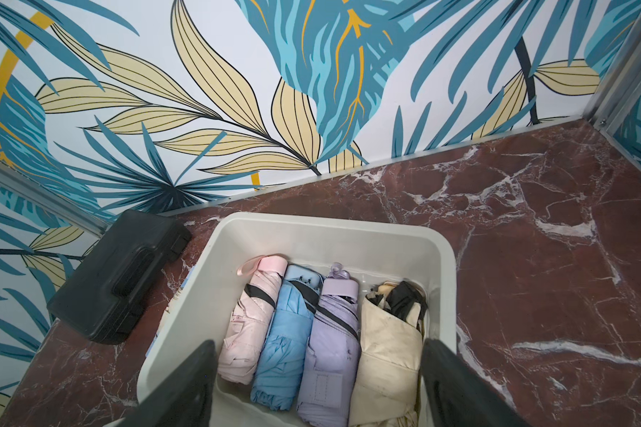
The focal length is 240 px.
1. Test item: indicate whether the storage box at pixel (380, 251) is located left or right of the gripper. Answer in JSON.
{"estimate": "right"}
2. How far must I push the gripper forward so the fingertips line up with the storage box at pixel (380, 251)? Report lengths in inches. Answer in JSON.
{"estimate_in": 7.1}
